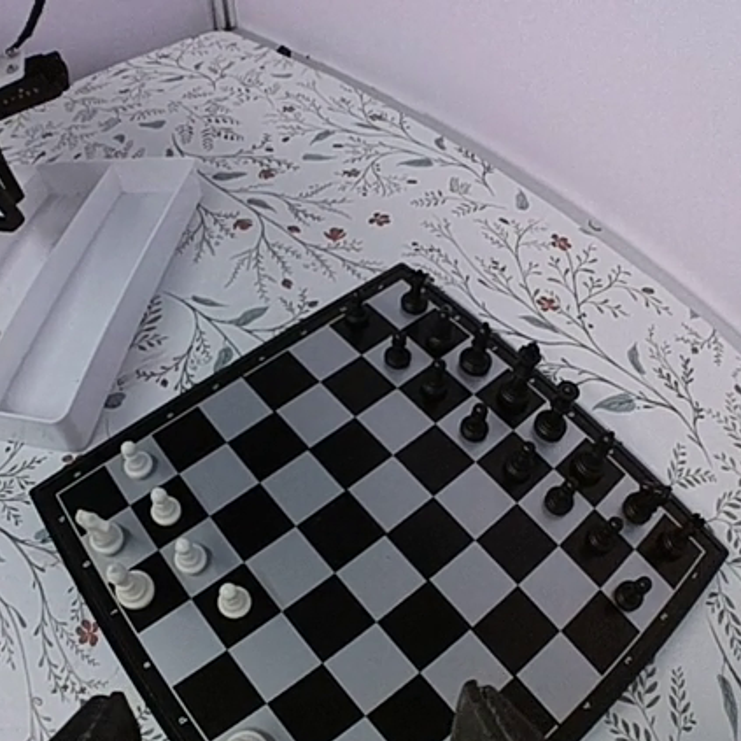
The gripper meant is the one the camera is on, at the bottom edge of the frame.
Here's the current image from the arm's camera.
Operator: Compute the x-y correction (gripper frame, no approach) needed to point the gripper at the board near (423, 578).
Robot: 6.6 centimeters to the right / 9.9 centimeters down
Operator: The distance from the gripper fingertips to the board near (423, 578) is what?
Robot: 19.3 centimeters
